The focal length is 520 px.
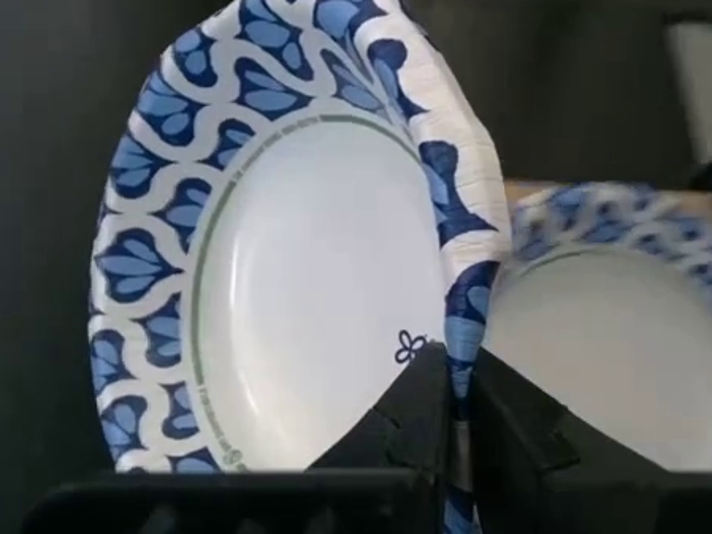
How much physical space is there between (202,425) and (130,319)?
0.04 meters

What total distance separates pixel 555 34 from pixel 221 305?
15.08 inches

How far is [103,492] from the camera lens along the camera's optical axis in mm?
36

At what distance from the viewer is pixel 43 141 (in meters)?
0.38

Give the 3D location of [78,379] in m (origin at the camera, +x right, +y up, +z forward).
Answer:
(-0.163, -0.067, 0.318)

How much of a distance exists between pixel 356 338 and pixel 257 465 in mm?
54

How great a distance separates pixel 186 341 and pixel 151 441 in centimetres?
3.3

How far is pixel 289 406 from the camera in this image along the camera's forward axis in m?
0.17

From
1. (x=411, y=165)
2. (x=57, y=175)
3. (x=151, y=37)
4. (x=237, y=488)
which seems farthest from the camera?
(x=151, y=37)

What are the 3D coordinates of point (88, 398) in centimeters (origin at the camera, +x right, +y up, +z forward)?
(-15.5, -7.7, 31.4)

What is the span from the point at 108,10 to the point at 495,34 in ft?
1.03

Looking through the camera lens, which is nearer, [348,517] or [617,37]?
[348,517]

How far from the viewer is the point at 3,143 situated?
384 millimetres

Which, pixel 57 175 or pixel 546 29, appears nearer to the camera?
pixel 57 175

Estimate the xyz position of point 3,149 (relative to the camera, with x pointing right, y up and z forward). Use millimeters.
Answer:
(-243, 82, 382)

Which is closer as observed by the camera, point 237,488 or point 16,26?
point 237,488

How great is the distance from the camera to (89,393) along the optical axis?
31.5 centimetres

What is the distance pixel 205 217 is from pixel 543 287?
17.1 centimetres

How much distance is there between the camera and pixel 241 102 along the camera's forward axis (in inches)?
6.44

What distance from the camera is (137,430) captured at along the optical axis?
0.555ft

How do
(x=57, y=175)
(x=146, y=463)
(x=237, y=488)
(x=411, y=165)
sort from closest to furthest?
1. (x=237, y=488)
2. (x=411, y=165)
3. (x=146, y=463)
4. (x=57, y=175)

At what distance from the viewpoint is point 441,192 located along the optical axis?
9.3 cm

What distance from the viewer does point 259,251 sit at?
6.95 inches
